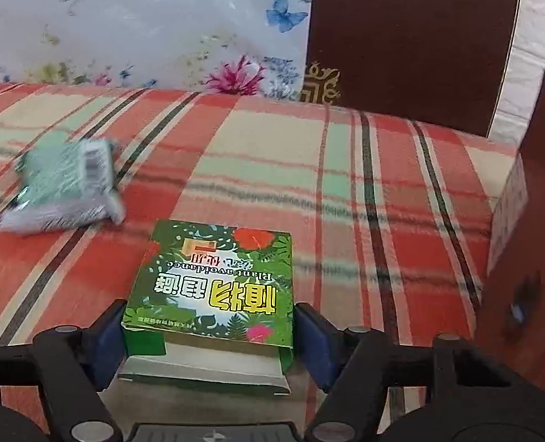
the spot at pixel (224, 283) z-depth: 5.2 inches.
the spot at pixel (400, 362) to the spot at pixel (420, 327) dist: 3.6 inches.
depth reading for the spot at pixel (420, 327): 6.7 inches.
the spot at pixel (499, 302) depth value: 5.8 inches.
nearer of the spot at pixel (400, 362) and the spot at pixel (254, 282): The spot at pixel (400, 362).
distance camera to the spot at pixel (394, 253): 8.2 inches.
